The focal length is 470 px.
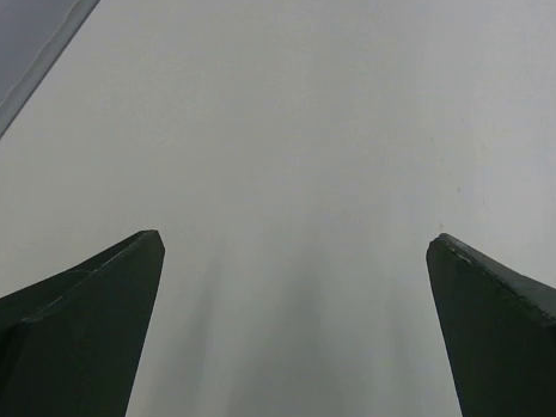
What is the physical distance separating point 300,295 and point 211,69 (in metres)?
0.187

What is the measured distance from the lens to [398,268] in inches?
9.77

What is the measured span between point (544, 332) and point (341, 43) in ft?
1.000

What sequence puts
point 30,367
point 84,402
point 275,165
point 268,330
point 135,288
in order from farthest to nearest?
point 275,165, point 268,330, point 135,288, point 84,402, point 30,367

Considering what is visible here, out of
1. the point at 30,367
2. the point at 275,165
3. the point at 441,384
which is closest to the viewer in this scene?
the point at 30,367

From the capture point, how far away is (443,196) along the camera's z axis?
26.9 centimetres

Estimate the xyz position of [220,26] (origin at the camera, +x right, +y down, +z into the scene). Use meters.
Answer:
(-0.046, -0.146, 0.368)

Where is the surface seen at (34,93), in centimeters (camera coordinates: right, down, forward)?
(-18.1, -8.6, 34.5)

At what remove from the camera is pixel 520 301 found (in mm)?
91

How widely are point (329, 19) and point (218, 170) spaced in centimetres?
16.3

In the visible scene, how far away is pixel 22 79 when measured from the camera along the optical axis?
391mm

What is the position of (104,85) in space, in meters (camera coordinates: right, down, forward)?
(-0.128, -0.091, 0.343)

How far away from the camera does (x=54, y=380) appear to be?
0.287ft

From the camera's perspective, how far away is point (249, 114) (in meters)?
0.316

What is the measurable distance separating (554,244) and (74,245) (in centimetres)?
26.7

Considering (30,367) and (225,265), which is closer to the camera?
(30,367)

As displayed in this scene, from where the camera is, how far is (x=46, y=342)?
3.30 inches

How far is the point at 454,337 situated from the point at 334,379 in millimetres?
111

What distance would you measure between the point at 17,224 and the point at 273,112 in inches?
6.83

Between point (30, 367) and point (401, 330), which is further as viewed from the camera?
point (401, 330)

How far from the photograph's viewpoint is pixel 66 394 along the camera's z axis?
0.092m

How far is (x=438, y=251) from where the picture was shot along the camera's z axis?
0.451 ft

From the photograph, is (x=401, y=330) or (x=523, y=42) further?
(x=523, y=42)
